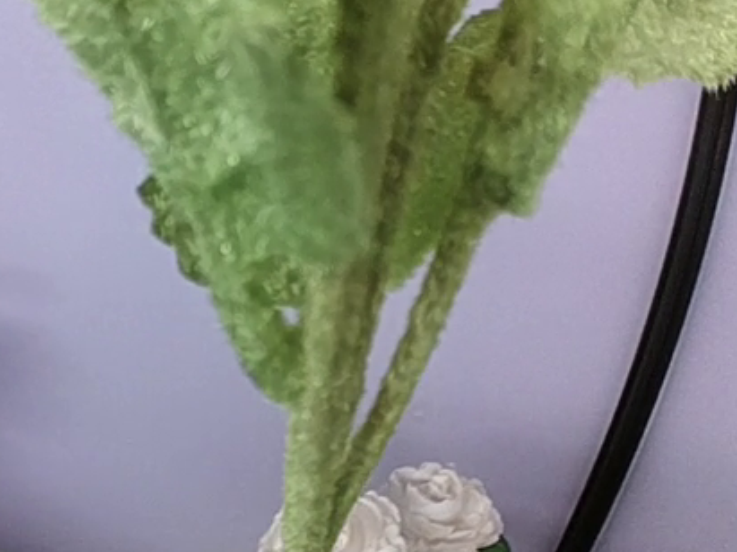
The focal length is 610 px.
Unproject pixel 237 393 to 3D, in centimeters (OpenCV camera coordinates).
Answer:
(-13.4, 12.2, 61.8)

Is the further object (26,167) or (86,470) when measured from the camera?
(86,470)

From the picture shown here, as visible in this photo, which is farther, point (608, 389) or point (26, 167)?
point (608, 389)

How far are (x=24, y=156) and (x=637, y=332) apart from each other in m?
0.657

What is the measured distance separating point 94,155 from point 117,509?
42.2cm

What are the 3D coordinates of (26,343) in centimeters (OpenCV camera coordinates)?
(-37.7, 7.5, 60.4)

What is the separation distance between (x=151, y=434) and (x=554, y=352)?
17.35 inches

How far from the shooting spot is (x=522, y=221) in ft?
1.867

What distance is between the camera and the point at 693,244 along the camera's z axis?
54.3 cm

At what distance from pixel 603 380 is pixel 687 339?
10.3 cm

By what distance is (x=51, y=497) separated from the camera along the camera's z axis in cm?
66.1

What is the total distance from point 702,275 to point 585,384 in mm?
166

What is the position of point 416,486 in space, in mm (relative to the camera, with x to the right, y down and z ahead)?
(28, 114, 321)

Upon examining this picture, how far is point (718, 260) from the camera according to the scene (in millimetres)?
524

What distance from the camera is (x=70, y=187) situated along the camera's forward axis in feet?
1.829

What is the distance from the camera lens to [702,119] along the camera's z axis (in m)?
0.525

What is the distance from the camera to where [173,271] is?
58.2 cm

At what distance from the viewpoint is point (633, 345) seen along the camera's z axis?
1.985 ft

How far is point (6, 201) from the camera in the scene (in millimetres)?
560

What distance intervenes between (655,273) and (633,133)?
5.60 inches

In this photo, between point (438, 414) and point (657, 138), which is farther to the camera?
point (438, 414)
